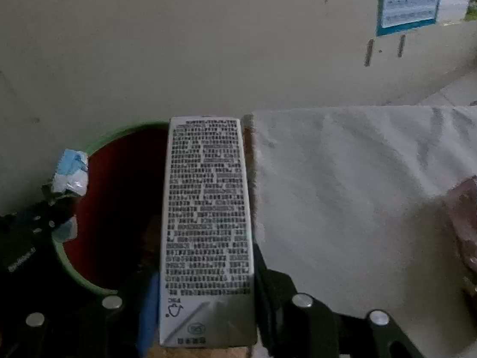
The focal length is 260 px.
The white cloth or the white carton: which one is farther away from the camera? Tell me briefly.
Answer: The white cloth is further away.
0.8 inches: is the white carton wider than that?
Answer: Yes.
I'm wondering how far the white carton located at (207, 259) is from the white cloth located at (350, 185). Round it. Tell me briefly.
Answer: 9 inches or so.
